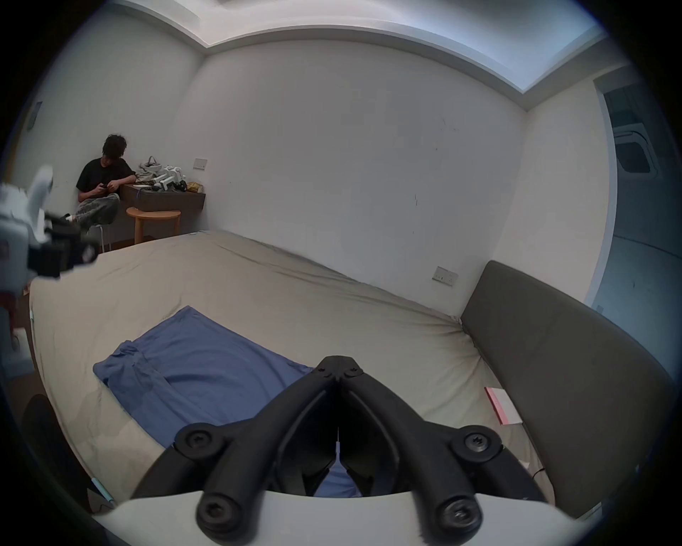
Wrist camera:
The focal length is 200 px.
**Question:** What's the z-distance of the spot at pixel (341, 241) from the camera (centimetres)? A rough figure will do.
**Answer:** It's 134 centimetres away.

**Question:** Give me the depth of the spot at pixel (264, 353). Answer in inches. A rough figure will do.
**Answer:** It's 21 inches away.

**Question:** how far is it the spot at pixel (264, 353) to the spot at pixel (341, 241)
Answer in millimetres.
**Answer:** ~953 millimetres

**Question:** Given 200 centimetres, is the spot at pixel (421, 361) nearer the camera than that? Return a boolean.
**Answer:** true

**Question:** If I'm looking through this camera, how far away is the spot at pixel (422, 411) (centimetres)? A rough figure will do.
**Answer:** Estimated at 48 centimetres.

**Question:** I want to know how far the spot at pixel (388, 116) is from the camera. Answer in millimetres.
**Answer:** 1058 millimetres, roughly.

